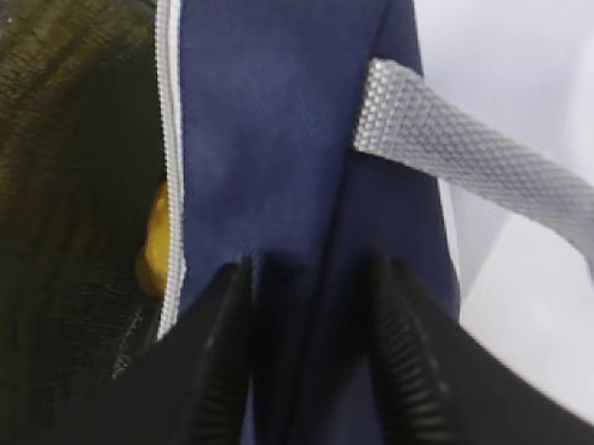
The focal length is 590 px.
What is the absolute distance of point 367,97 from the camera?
111 mm

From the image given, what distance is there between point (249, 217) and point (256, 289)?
0.01m

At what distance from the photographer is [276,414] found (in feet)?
0.36

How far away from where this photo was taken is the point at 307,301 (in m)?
0.11

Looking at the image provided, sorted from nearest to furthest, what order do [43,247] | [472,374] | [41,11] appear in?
[472,374] < [41,11] < [43,247]

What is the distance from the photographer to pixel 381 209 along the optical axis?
0.381 ft

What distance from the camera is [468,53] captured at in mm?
315

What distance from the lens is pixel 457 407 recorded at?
7.1cm

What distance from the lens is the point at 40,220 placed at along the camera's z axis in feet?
0.87

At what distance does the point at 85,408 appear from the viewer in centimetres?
7.3

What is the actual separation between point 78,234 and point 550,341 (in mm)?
226

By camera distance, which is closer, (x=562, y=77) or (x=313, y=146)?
(x=313, y=146)

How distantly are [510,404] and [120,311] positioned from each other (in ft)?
0.90

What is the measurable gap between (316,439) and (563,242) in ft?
0.68

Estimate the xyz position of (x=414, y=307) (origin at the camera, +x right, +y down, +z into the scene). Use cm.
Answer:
(1.9, 1.4, 9.6)

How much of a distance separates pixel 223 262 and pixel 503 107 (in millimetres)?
225

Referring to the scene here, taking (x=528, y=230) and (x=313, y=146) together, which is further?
(x=528, y=230)

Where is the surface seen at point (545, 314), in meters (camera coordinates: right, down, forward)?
(0.115, 0.043, 0.275)

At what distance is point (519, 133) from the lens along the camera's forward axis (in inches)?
11.56

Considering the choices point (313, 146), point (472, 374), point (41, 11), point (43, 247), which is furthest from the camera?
point (43, 247)

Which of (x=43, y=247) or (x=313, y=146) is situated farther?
(x=43, y=247)

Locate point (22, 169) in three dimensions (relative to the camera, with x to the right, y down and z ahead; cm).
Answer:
(-11.4, -2.2, 24.8)
